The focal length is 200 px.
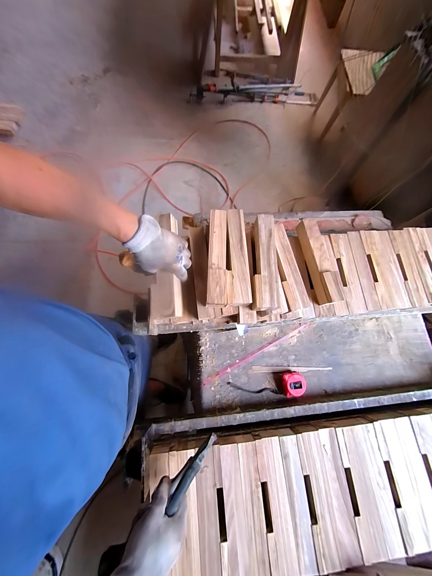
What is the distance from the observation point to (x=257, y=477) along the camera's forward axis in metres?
0.45

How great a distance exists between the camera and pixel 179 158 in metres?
1.68

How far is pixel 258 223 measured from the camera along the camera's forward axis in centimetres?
53.4

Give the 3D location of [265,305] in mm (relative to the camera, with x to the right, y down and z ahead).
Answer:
(117, 40, 478)

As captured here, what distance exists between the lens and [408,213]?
1.19m

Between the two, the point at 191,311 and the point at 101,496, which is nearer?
the point at 191,311

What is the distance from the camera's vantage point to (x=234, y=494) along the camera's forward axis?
0.45 meters

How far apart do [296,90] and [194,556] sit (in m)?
2.91

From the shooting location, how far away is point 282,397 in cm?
58.3

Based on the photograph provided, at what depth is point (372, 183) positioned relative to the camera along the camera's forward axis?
1.28m

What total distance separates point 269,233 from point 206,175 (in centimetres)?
133.2

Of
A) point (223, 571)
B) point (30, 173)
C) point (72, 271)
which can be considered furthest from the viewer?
point (72, 271)

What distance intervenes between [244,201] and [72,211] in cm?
156.4

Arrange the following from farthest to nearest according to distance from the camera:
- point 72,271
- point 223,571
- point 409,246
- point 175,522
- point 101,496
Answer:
point 72,271
point 101,496
point 409,246
point 223,571
point 175,522

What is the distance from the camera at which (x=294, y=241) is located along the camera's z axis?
2.122 ft

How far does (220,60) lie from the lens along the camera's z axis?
1.92 m

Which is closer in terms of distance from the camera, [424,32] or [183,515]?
[183,515]

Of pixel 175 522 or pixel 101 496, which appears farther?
pixel 101 496

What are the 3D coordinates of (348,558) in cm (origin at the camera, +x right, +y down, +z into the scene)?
(27.8, 56.6, 42.6)

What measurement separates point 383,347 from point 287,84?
2412mm

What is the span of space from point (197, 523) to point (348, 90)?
2.44 metres

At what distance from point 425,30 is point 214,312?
3.679 feet

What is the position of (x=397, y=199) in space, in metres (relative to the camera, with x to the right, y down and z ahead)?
(1.085, -0.525, 1.213)
